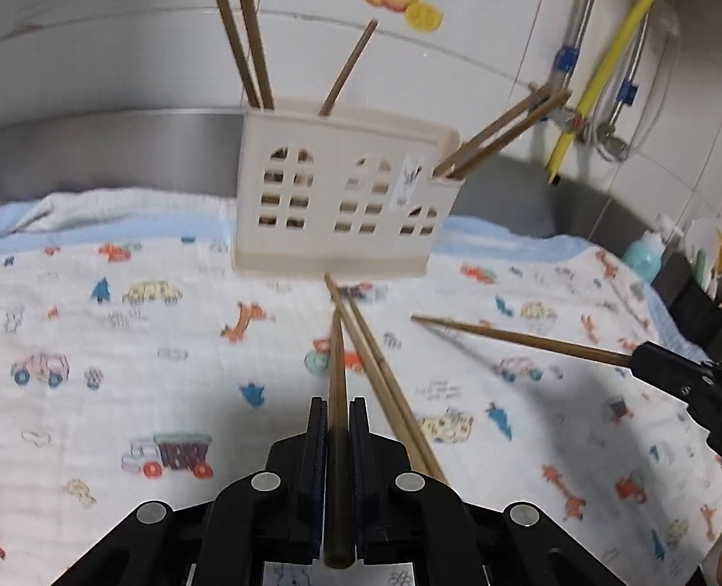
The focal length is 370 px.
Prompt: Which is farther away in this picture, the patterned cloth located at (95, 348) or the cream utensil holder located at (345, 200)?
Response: Farther: the cream utensil holder

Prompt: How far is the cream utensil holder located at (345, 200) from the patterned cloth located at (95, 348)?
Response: The distance is about 21.9 centimeters.

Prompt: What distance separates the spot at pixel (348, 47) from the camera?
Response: 33.6 centimeters.

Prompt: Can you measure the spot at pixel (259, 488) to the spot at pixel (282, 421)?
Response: 15.2 centimeters or so.

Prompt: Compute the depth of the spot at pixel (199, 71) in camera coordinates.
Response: Somewhere near 30.4 centimeters.

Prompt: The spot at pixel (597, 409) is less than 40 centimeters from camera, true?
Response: yes

